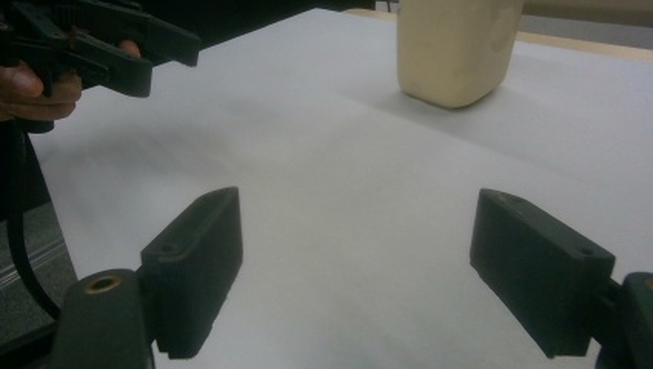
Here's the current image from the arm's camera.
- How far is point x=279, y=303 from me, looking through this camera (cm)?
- 18.2 cm
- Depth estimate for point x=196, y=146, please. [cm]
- 31.3 cm
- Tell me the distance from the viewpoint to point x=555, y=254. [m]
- 0.066 m
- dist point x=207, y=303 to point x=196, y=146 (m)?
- 0.262 m
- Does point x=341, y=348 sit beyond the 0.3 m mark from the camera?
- no
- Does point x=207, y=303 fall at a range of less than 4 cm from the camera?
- no
